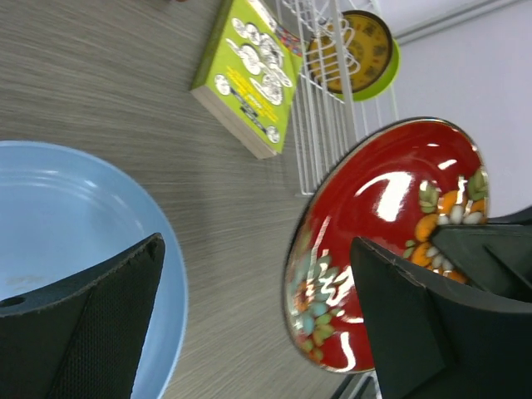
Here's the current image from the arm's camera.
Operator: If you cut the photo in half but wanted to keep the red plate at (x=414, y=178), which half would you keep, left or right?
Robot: Right.
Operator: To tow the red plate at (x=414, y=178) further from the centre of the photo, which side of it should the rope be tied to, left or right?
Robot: Right.
